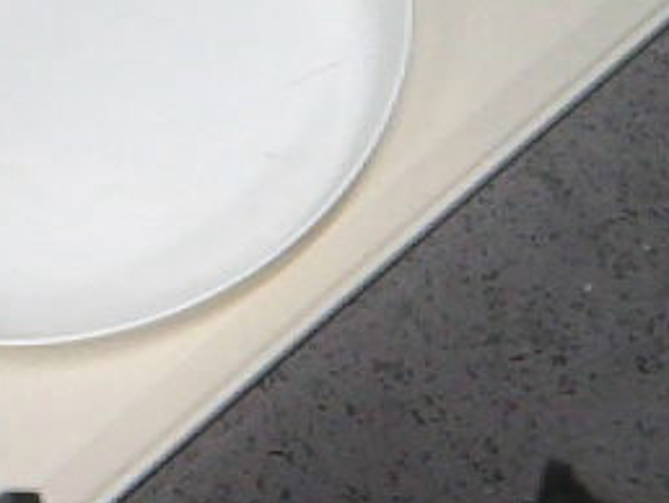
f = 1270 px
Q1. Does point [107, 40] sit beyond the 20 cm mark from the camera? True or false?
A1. True

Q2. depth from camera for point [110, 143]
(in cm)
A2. Maybe 32.4 cm.

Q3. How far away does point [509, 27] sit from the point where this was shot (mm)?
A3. Roughly 339 mm from the viewpoint.

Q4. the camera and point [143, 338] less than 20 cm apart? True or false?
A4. False

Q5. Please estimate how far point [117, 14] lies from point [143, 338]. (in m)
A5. Close to 0.094 m.

